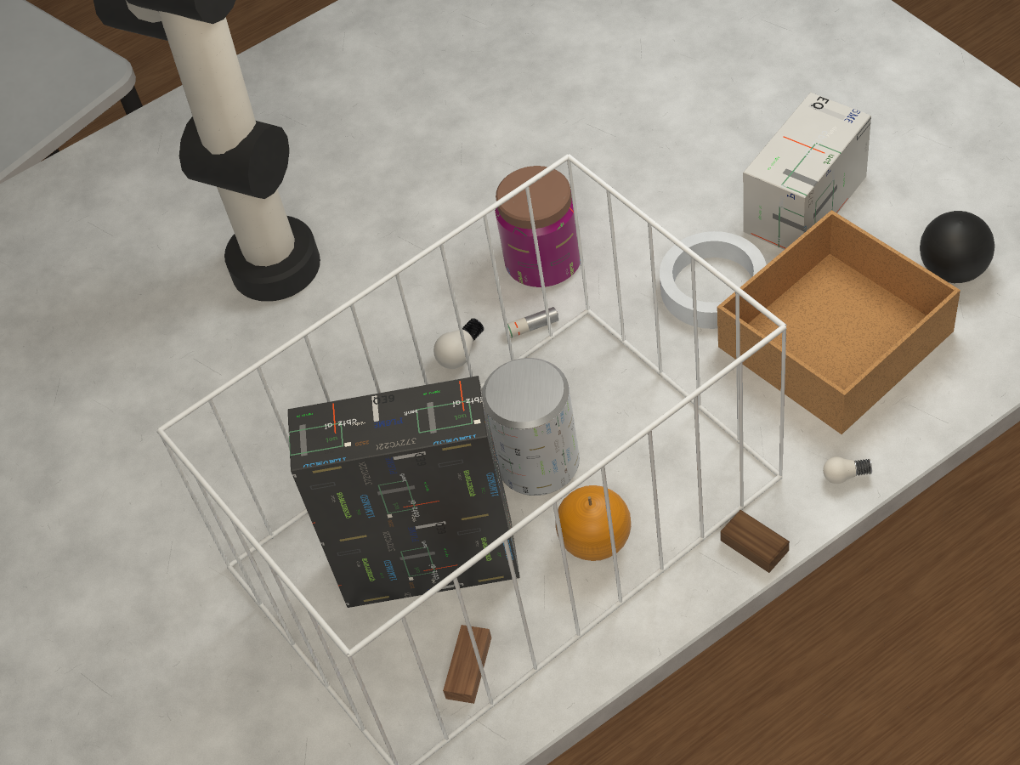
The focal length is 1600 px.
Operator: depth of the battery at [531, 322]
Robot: 150 cm
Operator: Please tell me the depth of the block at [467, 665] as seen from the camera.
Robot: 129 cm
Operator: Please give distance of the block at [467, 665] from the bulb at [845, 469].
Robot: 36 cm
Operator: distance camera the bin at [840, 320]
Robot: 147 cm
